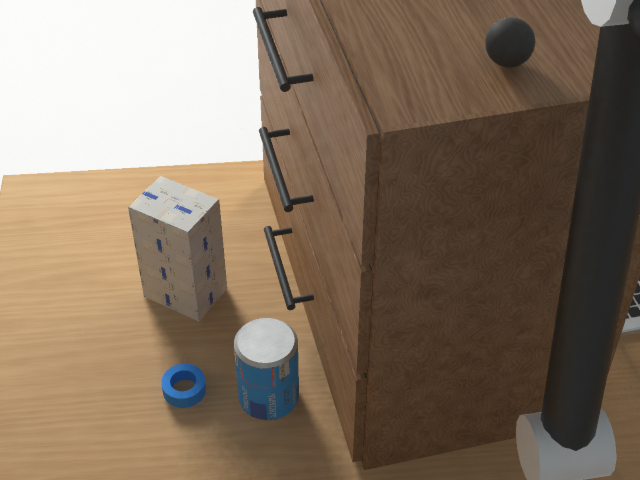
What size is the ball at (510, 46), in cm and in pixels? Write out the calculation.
Real size ≈ 4.1 cm
Edge pixels: (510, 17), (510, 66)
Size in the image = 66 - 17 = 49 px
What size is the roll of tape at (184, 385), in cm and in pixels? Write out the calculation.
Real size ≈ 5.3 cm
Edge pixels: (162, 389), (205, 382)
Size in the image = √((205 - 162)² + (389 - 382)²) = 44 px
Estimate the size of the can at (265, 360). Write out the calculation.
Real size ≈ 12.4 cm
Edge pixels: (264, 318), (268, 419)
Size in the image = √((268 - 264)² + (419 - 318)²) = 101 px
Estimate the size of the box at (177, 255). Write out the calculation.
Real size ≈ 18.2 cm
Edge pixels: (171, 180), (183, 314)
Size in the image = √((183 - 171)² + (314 - 180)²) = 135 px
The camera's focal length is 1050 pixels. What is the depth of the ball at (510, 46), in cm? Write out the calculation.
Depth = focal length · real size / size in the image = 1050 · 4.1 / 49 = 87.9 cm
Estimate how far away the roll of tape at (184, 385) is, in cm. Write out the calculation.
Depth = focal length · real size / size in the image = 1050 · 5.3 / 44 = 126.5 cm
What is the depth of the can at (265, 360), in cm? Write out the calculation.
Depth = focal length · real size / size in the image = 1050 · 12.4 / 101 = 128.9 cm
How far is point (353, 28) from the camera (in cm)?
95.8
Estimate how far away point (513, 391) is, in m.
1.17
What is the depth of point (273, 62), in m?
1.06
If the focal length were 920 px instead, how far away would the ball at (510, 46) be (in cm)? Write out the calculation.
Depth = focal length · real size / size in the image = 920 · 4.1 / 49 = 77.0 cm
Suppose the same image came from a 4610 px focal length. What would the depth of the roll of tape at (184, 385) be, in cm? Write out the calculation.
Depth = focal length · real size / size in the image = 4610 · 5.3 / 44 = 555.3 cm
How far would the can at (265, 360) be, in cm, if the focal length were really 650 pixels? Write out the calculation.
Depth = focal length · real size / size in the image = 650 · 12.4 / 101 = 79.8 cm
